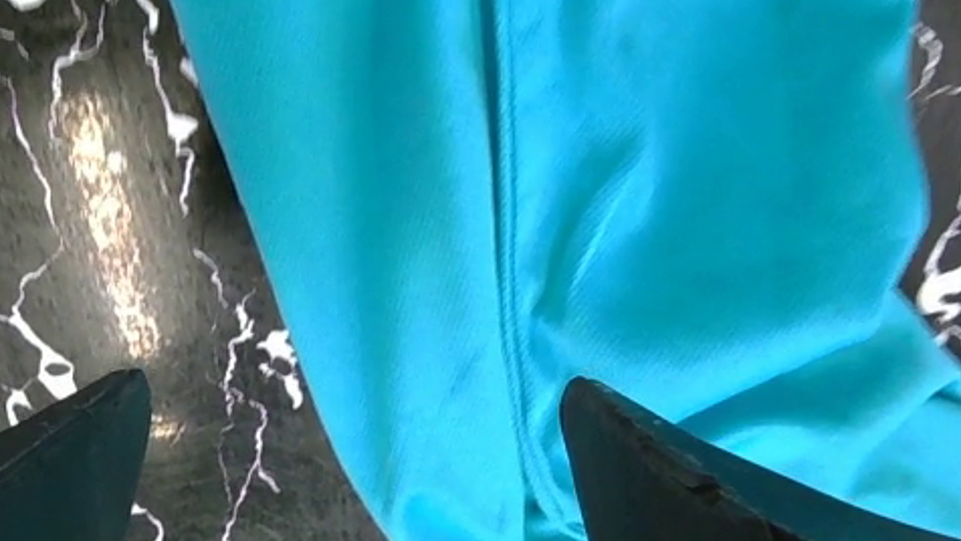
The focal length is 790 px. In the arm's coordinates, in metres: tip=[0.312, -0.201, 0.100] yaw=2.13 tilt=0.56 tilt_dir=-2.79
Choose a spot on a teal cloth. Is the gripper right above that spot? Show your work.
Teal cloth: pixel (554, 69)
Going straight down, the gripper lands at: (327, 285)
Gap right in the picture ≈ 0.060 m
Gap up in the picture ≈ 0.058 m
Picture right, in the arm's axes = (cos(yaw), sin(yaw)) = (cos(2.13), sin(2.13)) = (-0.531, 0.848)
Picture up, in the arm's axes = (-sin(yaw), cos(yaw)) = (-0.848, -0.531)
Move = gap right × picture right + gap up × picture up = 0.060 × (-0.531, 0.848) + 0.058 × (-0.848, -0.531) = (-0.081, 0.020) m
Goal = tip + move = (0.312, -0.201) + (-0.081, 0.020) = (0.231, -0.181) m
Length of the move = √((-0.081)² + 0.020²) = 0.083 m
Lined up (within 0.02 m)? 0.083 ≥ 0.02, so no
